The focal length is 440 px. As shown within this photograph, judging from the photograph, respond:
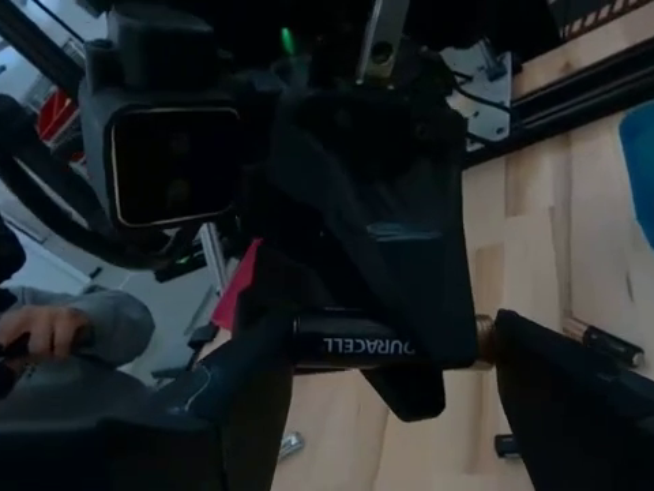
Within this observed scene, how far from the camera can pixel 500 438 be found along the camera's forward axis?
0.288 m

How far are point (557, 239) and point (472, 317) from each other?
12.25 inches

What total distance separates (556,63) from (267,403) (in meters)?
0.618

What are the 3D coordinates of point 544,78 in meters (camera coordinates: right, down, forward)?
(0.274, -0.210, 0.541)

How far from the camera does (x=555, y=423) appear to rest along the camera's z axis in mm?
73

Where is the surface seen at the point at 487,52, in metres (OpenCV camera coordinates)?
(0.212, -0.255, 0.573)

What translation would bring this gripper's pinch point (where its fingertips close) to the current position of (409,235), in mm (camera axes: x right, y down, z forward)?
(7, -22, 12)

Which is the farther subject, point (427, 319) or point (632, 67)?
point (632, 67)

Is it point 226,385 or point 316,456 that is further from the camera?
point 316,456

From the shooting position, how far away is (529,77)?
563 millimetres

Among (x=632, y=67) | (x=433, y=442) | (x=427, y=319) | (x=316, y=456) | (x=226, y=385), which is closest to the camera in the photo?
(x=226, y=385)

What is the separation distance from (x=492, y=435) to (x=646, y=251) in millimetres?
177

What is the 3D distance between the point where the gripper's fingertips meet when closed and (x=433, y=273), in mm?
18

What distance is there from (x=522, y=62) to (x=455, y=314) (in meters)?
0.600

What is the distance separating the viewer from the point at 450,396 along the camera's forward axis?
13.39 inches

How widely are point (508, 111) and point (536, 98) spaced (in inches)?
1.30

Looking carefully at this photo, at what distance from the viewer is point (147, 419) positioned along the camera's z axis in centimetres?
5.5

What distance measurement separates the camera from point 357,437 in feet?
1.217

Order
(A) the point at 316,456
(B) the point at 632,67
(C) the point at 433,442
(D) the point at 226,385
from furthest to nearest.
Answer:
1. (B) the point at 632,67
2. (A) the point at 316,456
3. (C) the point at 433,442
4. (D) the point at 226,385

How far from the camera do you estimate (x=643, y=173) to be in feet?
0.995

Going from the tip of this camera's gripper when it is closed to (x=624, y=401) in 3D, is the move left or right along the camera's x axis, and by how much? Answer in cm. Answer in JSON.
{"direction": "right", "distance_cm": 2.5}

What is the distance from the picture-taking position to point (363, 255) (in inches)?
4.73

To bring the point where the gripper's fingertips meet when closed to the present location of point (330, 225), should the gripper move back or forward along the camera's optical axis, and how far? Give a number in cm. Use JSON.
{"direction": "forward", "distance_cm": 2.3}

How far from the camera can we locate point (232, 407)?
6.3 cm

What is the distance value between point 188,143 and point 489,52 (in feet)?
1.785

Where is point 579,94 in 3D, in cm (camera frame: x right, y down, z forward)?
(27.6, -16.5, 46.7)

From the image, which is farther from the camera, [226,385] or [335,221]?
[335,221]
